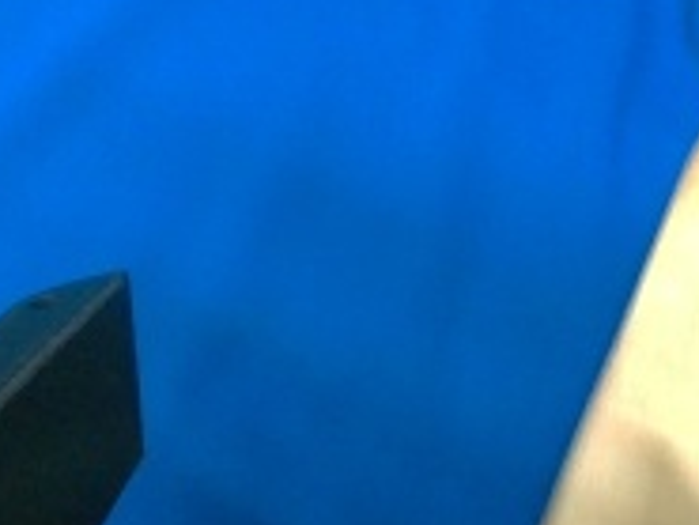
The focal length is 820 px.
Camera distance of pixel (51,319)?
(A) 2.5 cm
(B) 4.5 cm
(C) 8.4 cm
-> C
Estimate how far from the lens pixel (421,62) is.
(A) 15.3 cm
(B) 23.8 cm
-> A
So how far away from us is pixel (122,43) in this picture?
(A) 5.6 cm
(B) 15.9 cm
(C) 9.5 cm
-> B
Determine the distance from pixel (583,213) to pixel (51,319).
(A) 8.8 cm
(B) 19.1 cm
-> A
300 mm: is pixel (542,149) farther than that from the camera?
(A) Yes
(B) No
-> B
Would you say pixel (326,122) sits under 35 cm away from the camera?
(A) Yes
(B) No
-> A
